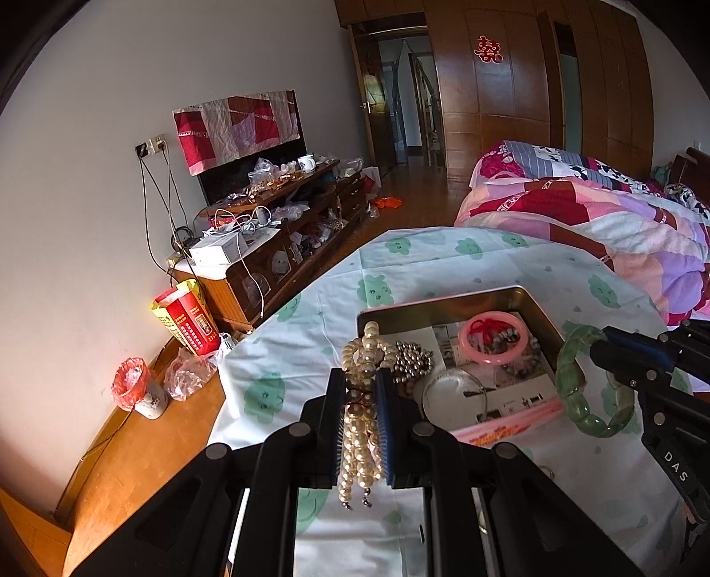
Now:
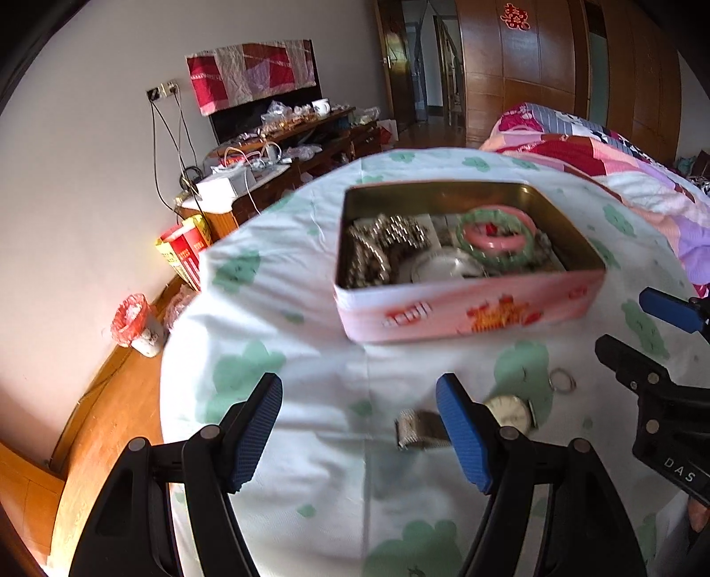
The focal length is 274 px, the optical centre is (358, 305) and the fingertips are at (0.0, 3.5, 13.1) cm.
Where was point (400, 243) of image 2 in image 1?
[412, 375]
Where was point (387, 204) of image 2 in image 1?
[393, 320]
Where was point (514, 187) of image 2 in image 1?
[508, 292]
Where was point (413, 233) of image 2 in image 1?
[422, 360]
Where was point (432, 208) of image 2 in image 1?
[434, 319]
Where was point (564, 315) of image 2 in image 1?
[547, 420]
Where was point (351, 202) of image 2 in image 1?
[362, 327]
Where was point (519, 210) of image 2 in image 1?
[513, 313]
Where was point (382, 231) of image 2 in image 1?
[395, 363]
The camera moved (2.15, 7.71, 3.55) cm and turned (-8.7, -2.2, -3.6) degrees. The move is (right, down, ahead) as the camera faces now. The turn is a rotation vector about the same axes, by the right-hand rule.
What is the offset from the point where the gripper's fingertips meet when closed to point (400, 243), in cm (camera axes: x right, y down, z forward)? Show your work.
Same point in image 1: (412, 375)
Lens distortion: small
Without the rotation = (412, 375) rotated by (8.7, 2.2, 3.6) degrees = (418, 336)
Shift in y = 336 - 243 = 93 px
Pixels from centre = 336 - 305 = 31 px
Depth = (focal length × move down - pixels from centre × move ahead) / shift = (274 × 7.71 - 31 × 3.55) / 93 = (2112.54 - 110.05) / 93 = 2002.49 / 93 = 21.5 cm
Right of the camera ≈ 3.4 cm
Down from the camera ≈ -5.0 cm
From the fingertips = (right, down, depth) - fingertips = (3.4, -5.0, 21.5) - (0.0, 3.5, 13.1) = (3.4, -8.5, 8.4) cm
Is that point where the fingertips would close? no
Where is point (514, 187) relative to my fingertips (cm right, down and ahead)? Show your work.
Same point in image 1: (508, 292)
Lens distortion: too large to triangulate
Depth by eye ≈ 23.2 cm
Right of the camera ≈ 16.3 cm
Down from the camera ≈ -12.3 cm
From the fingertips = (right, down, depth) - fingertips = (16.3, -12.3, 23.2) - (0.0, 3.5, 13.1) = (16.3, -15.8, 10.1) cm
Is that point where the fingertips would close? no
